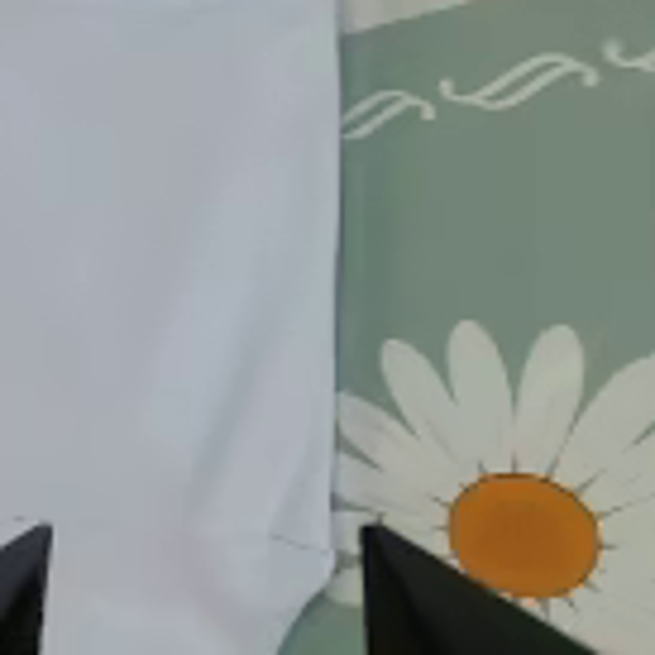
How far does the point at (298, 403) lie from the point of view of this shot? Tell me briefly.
Close to 29.6 centimetres.
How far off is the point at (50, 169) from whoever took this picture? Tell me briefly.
Estimated at 28.9 centimetres.
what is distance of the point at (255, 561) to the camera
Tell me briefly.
It's 32.0 centimetres away.
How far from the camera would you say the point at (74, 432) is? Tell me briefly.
Its depth is about 32.4 centimetres.
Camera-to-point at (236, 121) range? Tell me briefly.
Depth: 26.9 centimetres.
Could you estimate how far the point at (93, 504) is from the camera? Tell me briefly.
Depth: 33.3 centimetres.
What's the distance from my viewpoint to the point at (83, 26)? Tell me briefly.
About 26.9 centimetres.
